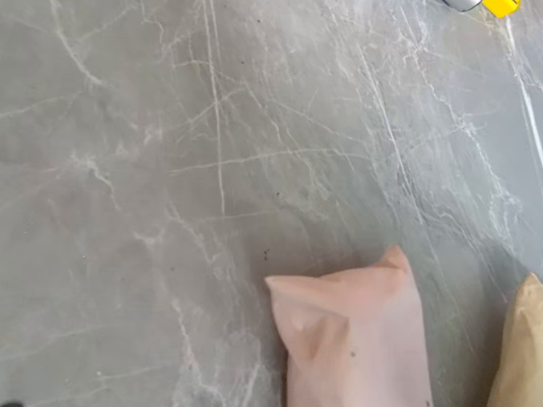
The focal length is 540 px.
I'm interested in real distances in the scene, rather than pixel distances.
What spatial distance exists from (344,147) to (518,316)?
111mm

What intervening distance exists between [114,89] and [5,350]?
0.089m

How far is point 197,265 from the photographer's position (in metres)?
0.211

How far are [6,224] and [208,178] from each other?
0.236ft

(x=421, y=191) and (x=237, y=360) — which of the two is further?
(x=421, y=191)

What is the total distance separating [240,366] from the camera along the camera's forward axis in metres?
0.216

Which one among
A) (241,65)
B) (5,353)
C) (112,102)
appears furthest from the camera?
(241,65)

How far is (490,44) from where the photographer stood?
318 mm

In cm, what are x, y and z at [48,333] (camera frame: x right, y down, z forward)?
(-7.2, 3.8, 18.4)

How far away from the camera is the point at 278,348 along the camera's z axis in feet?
0.734

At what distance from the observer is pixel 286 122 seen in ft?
0.778

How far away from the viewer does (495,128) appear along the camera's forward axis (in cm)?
31.0

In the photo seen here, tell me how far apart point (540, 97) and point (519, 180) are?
0.207 ft

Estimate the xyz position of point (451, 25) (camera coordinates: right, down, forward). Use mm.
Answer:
(106, -99, 302)

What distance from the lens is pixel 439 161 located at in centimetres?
28.3

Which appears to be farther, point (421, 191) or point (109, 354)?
point (421, 191)

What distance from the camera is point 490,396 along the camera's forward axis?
0.857ft

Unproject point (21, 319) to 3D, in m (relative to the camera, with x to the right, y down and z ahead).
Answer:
(-0.079, 0.033, 0.180)

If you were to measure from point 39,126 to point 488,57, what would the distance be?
255 millimetres

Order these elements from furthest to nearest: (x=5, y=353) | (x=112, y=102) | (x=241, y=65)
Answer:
(x=241, y=65) → (x=112, y=102) → (x=5, y=353)

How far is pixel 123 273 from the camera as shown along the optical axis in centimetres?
19.7

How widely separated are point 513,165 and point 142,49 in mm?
224

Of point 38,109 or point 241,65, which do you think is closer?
point 38,109
